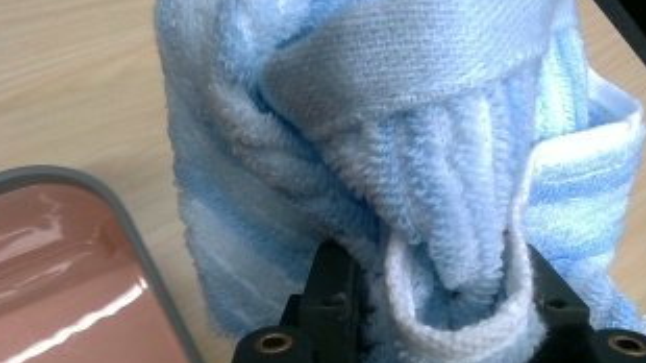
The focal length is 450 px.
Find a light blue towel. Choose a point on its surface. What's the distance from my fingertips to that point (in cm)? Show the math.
Where the fingertips would meet: pixel (422, 272), depth ≈ 11.4 cm
Light blue towel: pixel (401, 122), depth ≈ 7.5 cm
Forward = object depth − fingertip depth = 7.5 − 11.4 = -3.9 cm
Right of the fingertips ≈ -0.7 cm
Down from the fingertips ≈ -2.7 cm
Straight-line distance = √(forward² + right² + down²) = √((-3.9)² + (-0.7)² + (-2.7)²) = 4.8 cm
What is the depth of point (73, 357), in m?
0.26
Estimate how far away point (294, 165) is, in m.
0.09
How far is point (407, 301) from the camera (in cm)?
7.9
